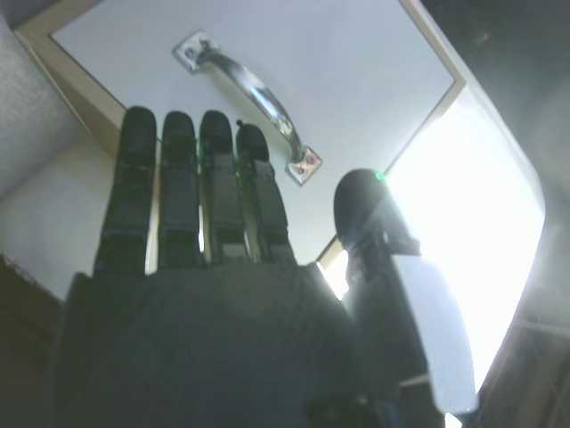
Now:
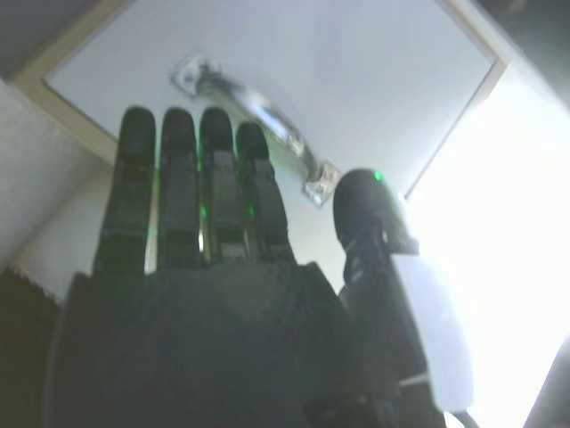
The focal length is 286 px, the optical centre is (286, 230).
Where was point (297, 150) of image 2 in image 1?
[284, 129]
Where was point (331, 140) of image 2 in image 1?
[314, 127]
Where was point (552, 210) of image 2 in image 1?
[498, 221]
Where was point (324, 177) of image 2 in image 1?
[305, 160]
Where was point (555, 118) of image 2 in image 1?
[505, 140]
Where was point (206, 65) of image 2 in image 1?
[206, 41]
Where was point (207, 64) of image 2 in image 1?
[207, 40]
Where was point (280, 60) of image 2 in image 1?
[274, 50]
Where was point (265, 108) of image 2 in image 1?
[259, 90]
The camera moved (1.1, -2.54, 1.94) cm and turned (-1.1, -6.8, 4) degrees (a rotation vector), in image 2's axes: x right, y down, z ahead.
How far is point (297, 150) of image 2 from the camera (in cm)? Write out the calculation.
Match in image 1: (284, 129)
Lens distortion: small
Corrected for the turn = (284, 129) rotated by (1.1, 6.8, -4) degrees = (311, 121)
Disparity in y = 121 - 150 = -29 px
Pixels from centre = 121 - 230 = -109 px
Depth = (focal length × move down - pixels from centre × move ahead) / disparity = (286 × (-2.54) - (-109) × 1.94) / (-29) = (-726.44 - (-211.46)) / (-29) = -514.98 / (-29) = 17.8 cm
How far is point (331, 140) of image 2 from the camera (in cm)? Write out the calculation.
Match in image 1: (314, 127)
Lens distortion: small
Corrected for the turn = (314, 127) rotated by (1.1, 6.8, -4) degrees = (341, 116)
Disparity in y = 116 - 140 = -24 px
Pixels from centre = 116 - 230 = -114 px
Depth = (focal length × move down - pixels from centre × move ahead) / disparity = (286 × (-2.54) - (-114) × 1.94) / (-24) = (-726.44 - (-221.16)) / (-24) = -505.28 / (-24) = 21.1 cm
